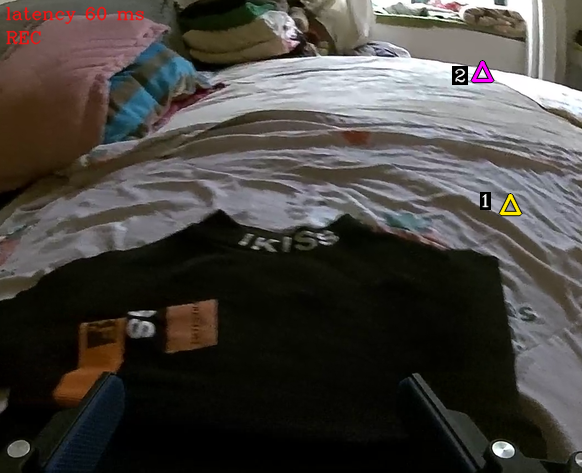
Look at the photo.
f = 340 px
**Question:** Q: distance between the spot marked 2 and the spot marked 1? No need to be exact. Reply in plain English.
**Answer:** My estimate is 126cm.

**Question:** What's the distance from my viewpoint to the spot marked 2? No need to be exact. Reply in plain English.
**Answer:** Close to 120cm.

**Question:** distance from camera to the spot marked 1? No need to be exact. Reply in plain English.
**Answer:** Estimated at 35cm.

